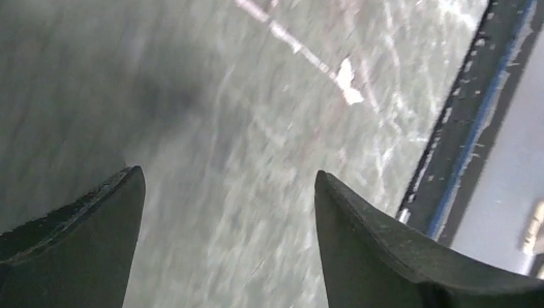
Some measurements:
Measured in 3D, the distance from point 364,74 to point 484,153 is 222 mm.
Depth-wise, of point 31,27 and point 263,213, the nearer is point 31,27.
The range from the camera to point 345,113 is 243 mm.
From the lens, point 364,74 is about 245 mm away.
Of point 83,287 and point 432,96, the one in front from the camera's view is point 83,287.
